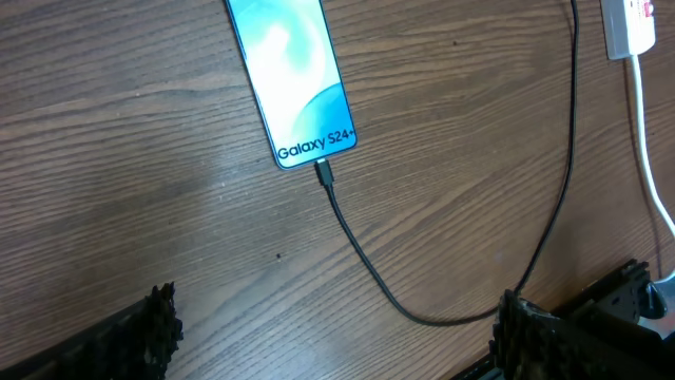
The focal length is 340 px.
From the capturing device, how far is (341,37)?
29.9cm

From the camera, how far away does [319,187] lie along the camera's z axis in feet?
0.996

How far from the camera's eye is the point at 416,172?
0.341 metres

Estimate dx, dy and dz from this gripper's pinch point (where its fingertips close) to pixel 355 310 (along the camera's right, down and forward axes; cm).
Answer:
(1.8, 8.2, 23.4)

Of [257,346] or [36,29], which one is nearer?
[36,29]

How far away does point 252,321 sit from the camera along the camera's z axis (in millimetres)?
293

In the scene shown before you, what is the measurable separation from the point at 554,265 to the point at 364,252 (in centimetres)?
27.2

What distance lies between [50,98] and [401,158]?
0.276 m

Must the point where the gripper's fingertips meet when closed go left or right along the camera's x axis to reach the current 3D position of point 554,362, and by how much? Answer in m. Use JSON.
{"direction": "right", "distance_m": 0.048}

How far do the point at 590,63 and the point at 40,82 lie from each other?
556 mm

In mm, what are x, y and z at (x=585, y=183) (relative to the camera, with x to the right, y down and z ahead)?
(321, -10, 440)

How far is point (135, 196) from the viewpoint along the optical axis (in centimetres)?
25.1

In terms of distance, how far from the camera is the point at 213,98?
26.4 cm

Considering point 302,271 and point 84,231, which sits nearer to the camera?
point 84,231

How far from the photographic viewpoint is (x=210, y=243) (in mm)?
274

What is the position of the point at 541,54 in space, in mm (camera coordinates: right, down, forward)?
(234, -157, 391)

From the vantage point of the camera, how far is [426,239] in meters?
0.353

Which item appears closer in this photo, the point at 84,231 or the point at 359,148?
the point at 84,231

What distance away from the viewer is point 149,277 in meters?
0.259

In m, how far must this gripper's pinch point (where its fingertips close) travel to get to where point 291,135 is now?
0.207

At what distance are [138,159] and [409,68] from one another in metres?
0.247

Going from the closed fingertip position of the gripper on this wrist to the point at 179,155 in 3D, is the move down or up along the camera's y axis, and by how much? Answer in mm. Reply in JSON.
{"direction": "up", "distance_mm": 60}

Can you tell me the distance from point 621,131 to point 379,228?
15.19 inches

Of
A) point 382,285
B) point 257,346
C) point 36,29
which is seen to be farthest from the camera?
point 382,285

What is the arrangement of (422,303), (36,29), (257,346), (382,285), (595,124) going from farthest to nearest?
(595,124)
(422,303)
(382,285)
(257,346)
(36,29)

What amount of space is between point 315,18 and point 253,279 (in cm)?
22.2

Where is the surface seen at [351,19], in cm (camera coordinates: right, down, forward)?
(1.2, -15.1, 30.0)
